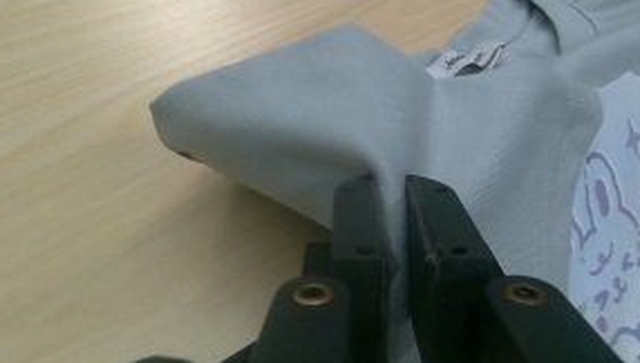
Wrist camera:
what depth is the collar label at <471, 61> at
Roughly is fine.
10 inches
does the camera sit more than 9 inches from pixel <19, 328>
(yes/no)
No
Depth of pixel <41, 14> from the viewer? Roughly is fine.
10 inches
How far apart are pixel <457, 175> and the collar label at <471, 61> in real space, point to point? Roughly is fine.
5 inches
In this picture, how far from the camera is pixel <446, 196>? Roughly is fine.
4 inches
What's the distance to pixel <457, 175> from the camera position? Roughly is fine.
5 inches
